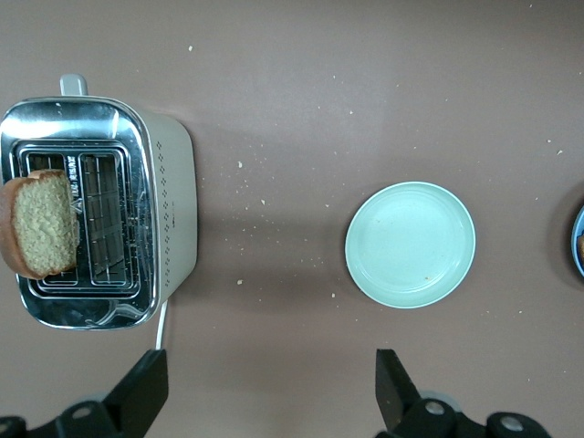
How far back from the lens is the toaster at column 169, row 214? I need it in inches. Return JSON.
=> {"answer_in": 16}
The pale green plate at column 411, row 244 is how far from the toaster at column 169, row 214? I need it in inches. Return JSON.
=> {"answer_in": 14}
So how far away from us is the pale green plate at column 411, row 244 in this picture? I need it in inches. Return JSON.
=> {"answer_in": 22}
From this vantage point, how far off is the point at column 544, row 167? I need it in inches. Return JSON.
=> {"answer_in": 21}
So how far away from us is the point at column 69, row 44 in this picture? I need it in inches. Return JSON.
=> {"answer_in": 20}
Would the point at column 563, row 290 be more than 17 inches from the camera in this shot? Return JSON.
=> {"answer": true}
